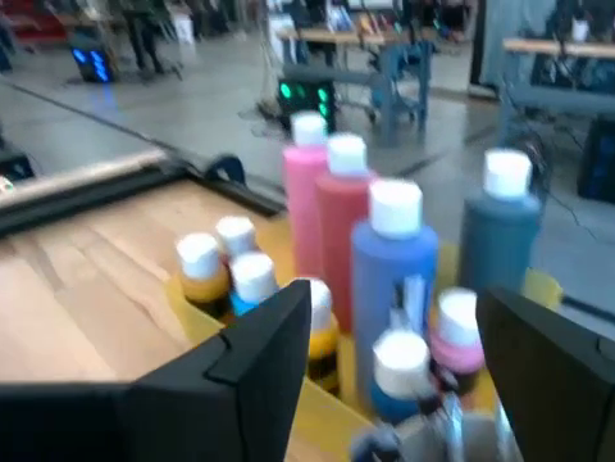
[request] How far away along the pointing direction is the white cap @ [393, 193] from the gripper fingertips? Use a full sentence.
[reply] Along the gripper's pointing direction, the white cap @ [393, 193] lies ahead of the fingertips by 12.0 centimeters.
